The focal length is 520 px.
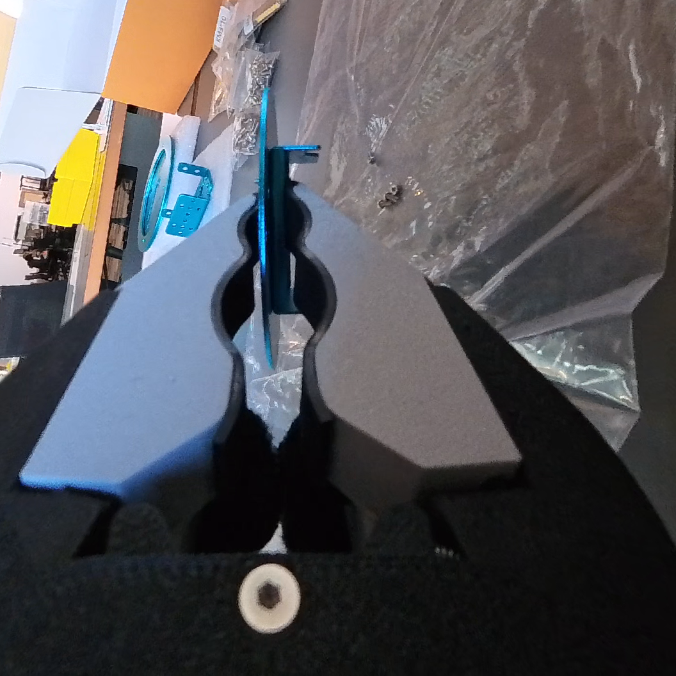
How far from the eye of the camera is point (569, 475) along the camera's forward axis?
0.07m

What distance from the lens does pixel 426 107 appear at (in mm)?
181

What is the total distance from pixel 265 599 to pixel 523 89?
0.482ft

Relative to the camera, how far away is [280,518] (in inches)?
6.51

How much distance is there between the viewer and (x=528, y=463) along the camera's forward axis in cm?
7.4

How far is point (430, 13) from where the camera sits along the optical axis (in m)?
0.18

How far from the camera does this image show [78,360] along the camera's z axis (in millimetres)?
79

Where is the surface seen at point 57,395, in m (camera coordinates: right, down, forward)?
(-0.041, 0.007, 0.074)

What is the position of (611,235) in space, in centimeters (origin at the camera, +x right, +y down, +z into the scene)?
(6.3, -2.6, 12.6)

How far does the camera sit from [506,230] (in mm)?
151

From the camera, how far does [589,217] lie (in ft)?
0.43

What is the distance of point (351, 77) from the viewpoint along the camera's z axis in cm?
22.7

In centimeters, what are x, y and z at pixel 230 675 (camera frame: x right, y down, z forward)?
(-1.0, 2.8, 5.1)
